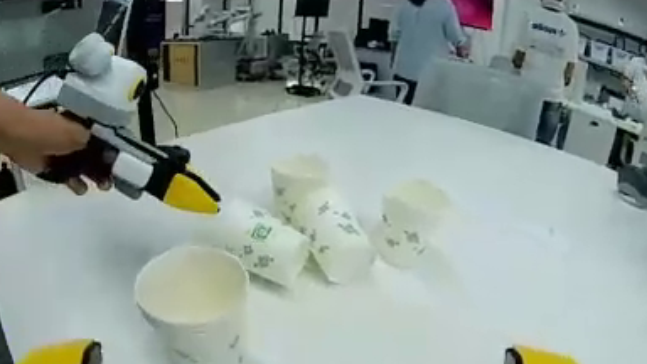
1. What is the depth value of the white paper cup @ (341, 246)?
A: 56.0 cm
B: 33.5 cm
B
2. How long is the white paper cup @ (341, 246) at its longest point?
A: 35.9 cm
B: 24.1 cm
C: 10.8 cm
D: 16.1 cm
C
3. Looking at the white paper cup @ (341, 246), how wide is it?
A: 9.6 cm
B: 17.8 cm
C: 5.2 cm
C
